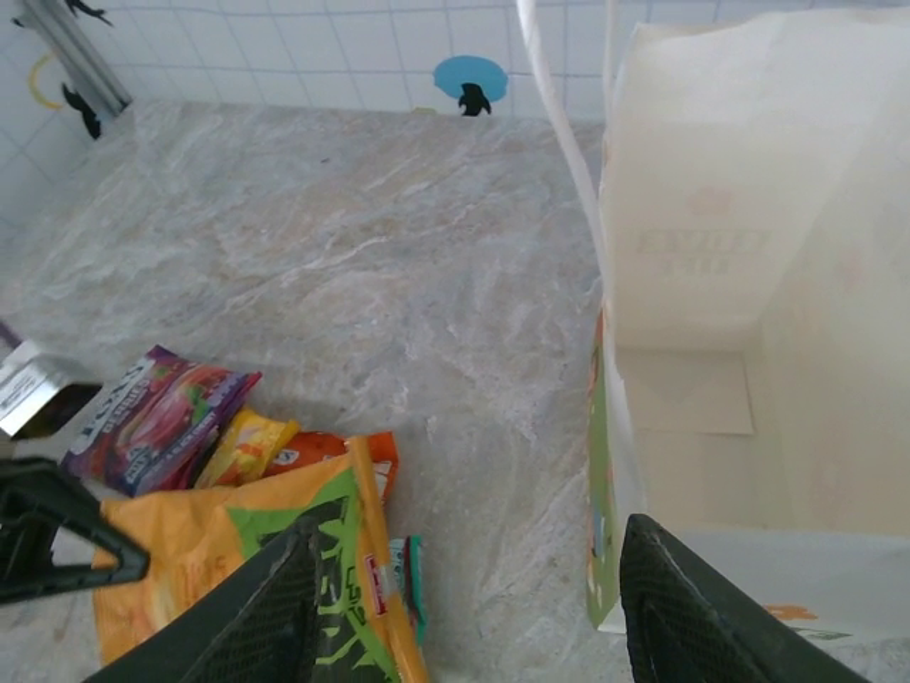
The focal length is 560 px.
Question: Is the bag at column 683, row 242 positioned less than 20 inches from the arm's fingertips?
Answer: yep

